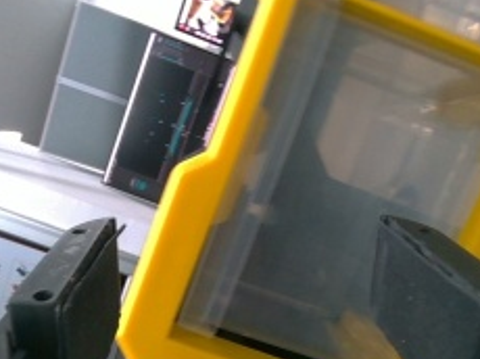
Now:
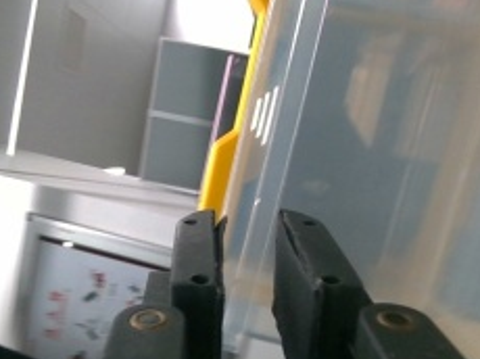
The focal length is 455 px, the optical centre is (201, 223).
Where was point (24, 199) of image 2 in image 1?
out of view
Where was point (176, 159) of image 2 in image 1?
[83, 134]
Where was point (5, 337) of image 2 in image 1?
out of view
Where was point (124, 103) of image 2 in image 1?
[29, 63]
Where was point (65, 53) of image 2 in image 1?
out of view
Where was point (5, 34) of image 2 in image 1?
out of view
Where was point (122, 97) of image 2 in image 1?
[27, 55]
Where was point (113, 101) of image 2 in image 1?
[17, 58]
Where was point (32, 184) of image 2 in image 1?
out of view
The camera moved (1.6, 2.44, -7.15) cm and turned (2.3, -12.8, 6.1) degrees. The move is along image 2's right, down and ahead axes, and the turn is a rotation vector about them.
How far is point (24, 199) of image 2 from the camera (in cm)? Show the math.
In image 1: out of view, so can't triangulate
Estimated depth ≈ 154.7 cm
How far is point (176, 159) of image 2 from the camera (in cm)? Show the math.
In image 1: (83, 134)
Lens distortion: small
With the camera's turn undone = (83, 134) rotated by (-2.3, 12.8, -6.1) degrees = (180, 163)
Shift in x = 180 - 176 = 4 px, too small to triangulate
Estimated depth ≈ 202.1 cm
